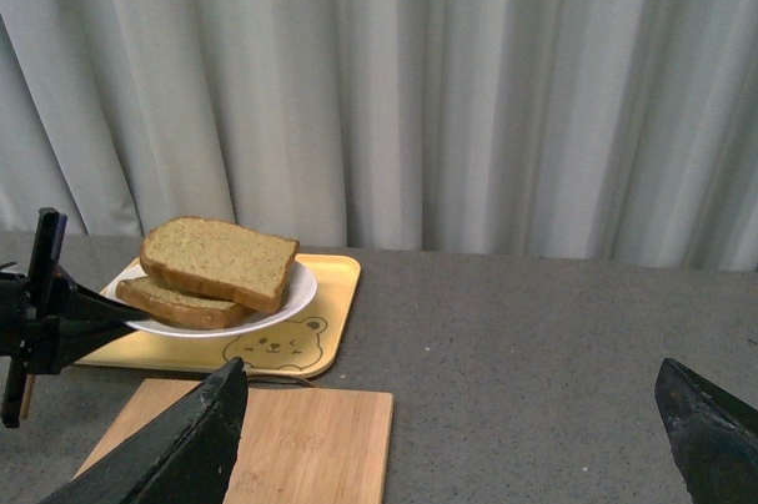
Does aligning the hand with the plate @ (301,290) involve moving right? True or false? False
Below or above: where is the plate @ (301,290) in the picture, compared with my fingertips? Above
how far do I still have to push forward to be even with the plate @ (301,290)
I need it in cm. About 33.9 centimetres
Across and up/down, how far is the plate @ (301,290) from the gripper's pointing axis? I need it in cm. Left: 10.8 centimetres / down: 20.6 centimetres
